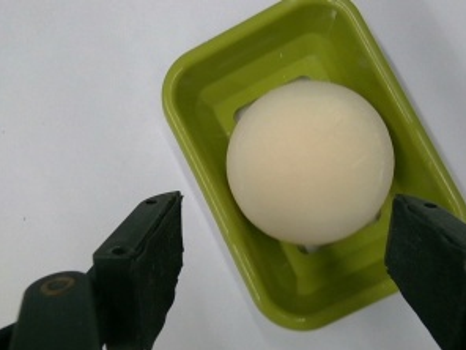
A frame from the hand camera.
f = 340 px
<question>A vertical line starts at the photo's centre and slides sideways. To cross the pale round soap before reaching a side edge, which way should it slide, right or left?</question>
<answer>right</answer>
<question>Would a gripper nudging the pale round soap straight to the image's vertical midline push it left or right?</question>
<answer>left</answer>
